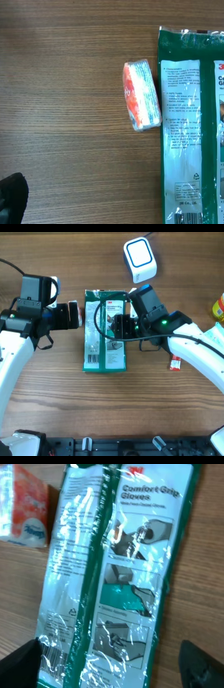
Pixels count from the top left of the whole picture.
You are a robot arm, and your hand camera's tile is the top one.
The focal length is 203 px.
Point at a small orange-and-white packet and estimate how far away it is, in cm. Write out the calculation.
Position in the image: (140, 95)
Opposite edges: (133, 61), (148, 129)
Span in the image = sqrt((148 - 133)^2 + (129 - 61)^2) = 70 px
True span: about 7.3 cm
Depth = focal length * true span / span in the image = 203 * 7.3 / 70 = 21.2 cm
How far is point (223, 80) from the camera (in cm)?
26.3
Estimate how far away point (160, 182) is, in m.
0.257
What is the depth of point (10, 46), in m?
0.252
